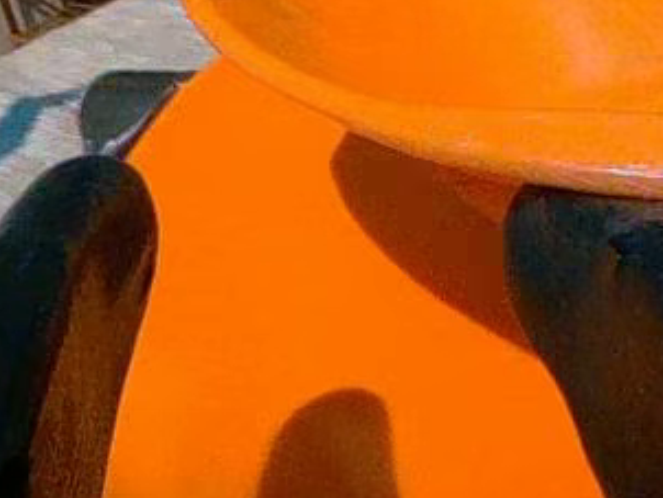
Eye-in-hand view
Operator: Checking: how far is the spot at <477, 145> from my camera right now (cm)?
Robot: 9.5 cm from the camera.
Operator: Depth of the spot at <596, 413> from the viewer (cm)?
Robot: That's 9.0 cm.
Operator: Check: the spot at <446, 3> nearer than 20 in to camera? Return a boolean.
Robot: true
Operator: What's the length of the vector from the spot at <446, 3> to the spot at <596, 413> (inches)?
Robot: About 5.4 in, straight-line.
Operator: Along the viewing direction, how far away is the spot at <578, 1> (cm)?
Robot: 21.4 cm.
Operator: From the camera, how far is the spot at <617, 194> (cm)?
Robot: 9.0 cm.
